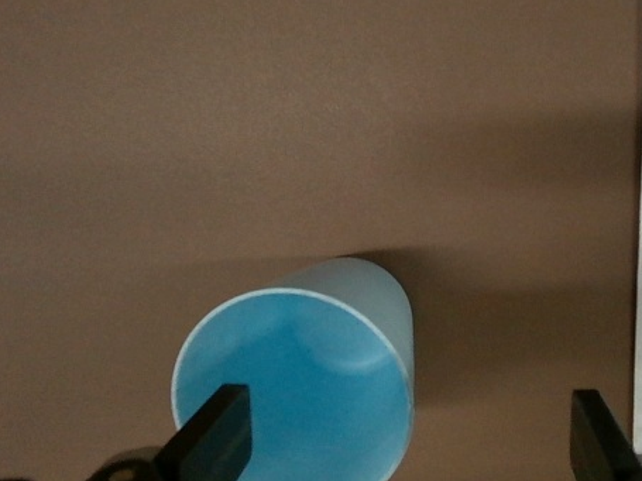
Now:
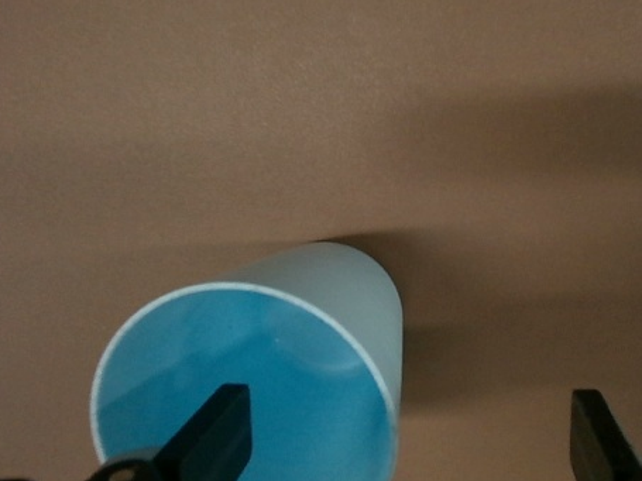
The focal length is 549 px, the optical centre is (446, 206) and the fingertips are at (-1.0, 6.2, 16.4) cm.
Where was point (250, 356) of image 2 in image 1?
[288, 353]
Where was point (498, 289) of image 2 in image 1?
[495, 297]
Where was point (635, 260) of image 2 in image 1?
[609, 269]
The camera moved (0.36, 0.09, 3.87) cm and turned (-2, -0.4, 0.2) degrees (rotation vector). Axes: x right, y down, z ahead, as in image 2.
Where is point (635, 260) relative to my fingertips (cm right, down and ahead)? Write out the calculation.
In image 1: (609, 269)
Lens distortion: small
With the camera's turn undone = (609, 269) rotated by (2, 0.4, -0.2) degrees = (613, 249)
Shift in x = 613 − 635 = -22 px
Pixels from centre = 613 − 446 = 167 px
Depth = (focal length × move right − pixels from centre × move ahead) ÷ shift = (549 × 0.36 − 167 × 3.87) ÷ (-22) = (197.64 − 646.29) ÷ (-22) = -448.65 ÷ (-22) = 20.4 cm
Right of the camera = (x − centre x) × depth ÷ focal length = (635 − 446) × 20.4 ÷ 549 = 7.0 cm
Down from the camera = (y − centre y) × depth ÷ focal length = (260 − 206) × 20.4 ÷ 549 = 2.0 cm
Offset = (right, down, depth) − fingertips = (7.0, 2.0, 20.4) − (-1.0, 6.2, 16.4) = (8.0, -4.2, 4.0) cm
Between the fingers? no
